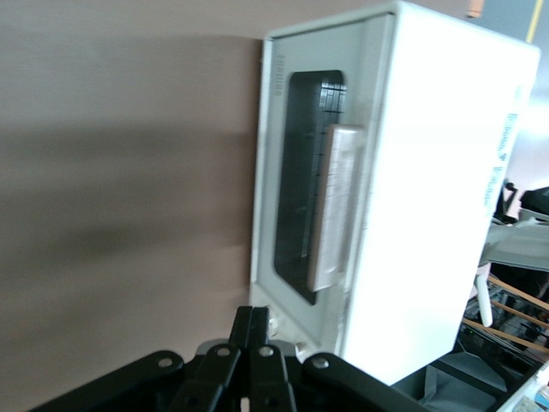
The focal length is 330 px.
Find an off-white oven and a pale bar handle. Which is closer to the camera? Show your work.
Off-white oven: pixel (438, 188), depth ≈ 28.9 cm
Pale bar handle: pixel (334, 206), depth ≈ 25.5 cm
Depths: 25.5 < 28.9
Closer to the camera: pale bar handle
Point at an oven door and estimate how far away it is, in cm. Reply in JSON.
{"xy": [273, 155], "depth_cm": 37.0}
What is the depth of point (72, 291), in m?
0.350
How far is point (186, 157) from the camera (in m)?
0.373
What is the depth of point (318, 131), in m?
0.300
